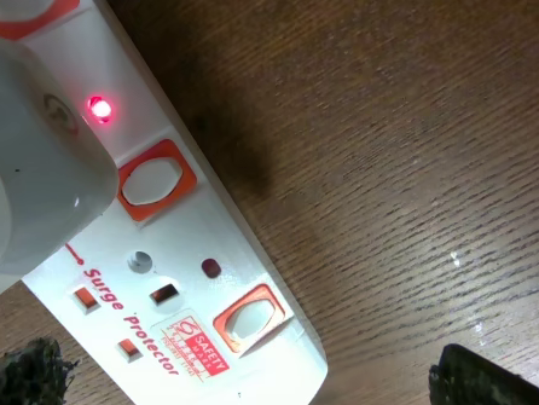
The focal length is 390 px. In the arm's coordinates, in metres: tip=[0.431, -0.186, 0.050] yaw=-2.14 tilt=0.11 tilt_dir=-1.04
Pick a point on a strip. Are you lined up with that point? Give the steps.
Strip: at (196, 301)
Where the gripper would land: (247, 293)
Error right in the image ~ -0.017 m
Error up in the image ~ -0.001 m
Image right, in the arm's axes = (cos(yaw), sin(yaw)) = (cos(-2.14), sin(-2.14)) = (-0.539, -0.842)
Image up, in the arm's axes = (-sin(yaw), cos(yaw)) = (0.842, -0.539)
Move = error right * image right + error up * image up = -0.017 * (-0.539, -0.842) + (-0.001) * (0.842, -0.539) = (0.008, 0.015) m
New position = tip + move = (0.431, -0.186) + (0.008, 0.015) = (0.439, -0.171) m
Distance to move = sqrt(0.008**2 + 0.015**2) = 0.017 m
Lined up (within 0.02 m)? 0.017 < 0.02, so yes
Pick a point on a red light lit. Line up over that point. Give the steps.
Red light lit: at (97, 109)
Where the gripper would land: (247, 293)
Error right in the image ~ -0.040 m
Error up in the image ~ 0.057 m
Image right, in the arm's axes = (cos(yaw), sin(yaw)) = (cos(-2.14), sin(-2.14)) = (-0.539, -0.842)
Image up, in the arm's axes = (-sin(yaw), cos(yaw)) = (0.842, -0.539)
Move = error right * image right + error up * image up = -0.040 * (-0.539, -0.842) + 0.057 * (0.842, -0.539) = (0.070, 0.003) m
New position = tip + move = (0.431, -0.186) + (0.070, 0.003) = (0.501, -0.183) m
Distance to move = sqrt(0.070**2 + 0.003**2) = 0.070 m
Lined up before the move (within 0.02 m)? 0.070 >= 0.02, so no
